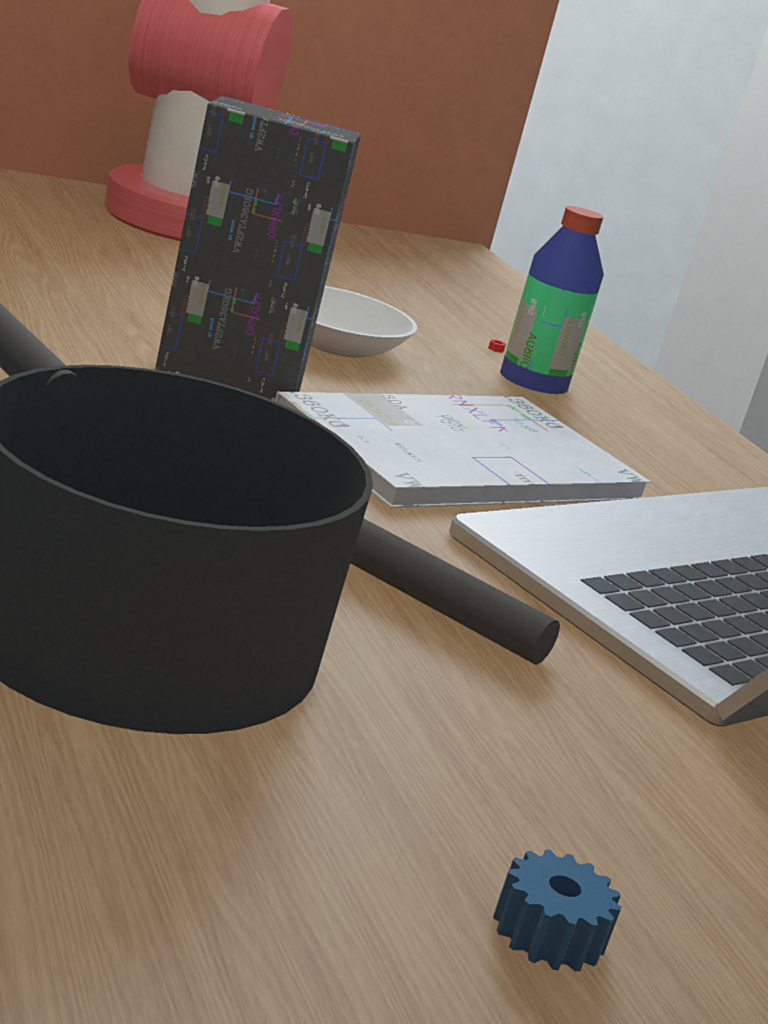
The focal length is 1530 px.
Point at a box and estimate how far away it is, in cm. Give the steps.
Pixel: (256, 247)
Edges: (182, 232), (329, 267)
Size in the image = √((329 - 182)² + (267 - 232)²) = 151 px
Actual size ≈ 9.6 cm
Depth = focal length × actual size / size in the image = 1530 × 9.6 / 151 = 97.3 cm
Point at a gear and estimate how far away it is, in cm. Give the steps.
Pixel: (557, 910)
Edges: (502, 890), (612, 931)
Size in the image = √((612 - 502)² + (931 - 890)²) = 117 px
Actual size ≈ 4.2 cm
Depth = focal length × actual size / size in the image = 1530 × 4.2 / 117 = 54.9 cm
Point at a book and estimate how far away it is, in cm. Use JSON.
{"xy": [468, 450], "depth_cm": 98.2}
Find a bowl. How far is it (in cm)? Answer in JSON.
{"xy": [359, 320], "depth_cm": 120.1}
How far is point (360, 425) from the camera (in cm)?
97.4
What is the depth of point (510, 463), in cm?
97.9
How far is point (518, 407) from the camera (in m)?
1.09
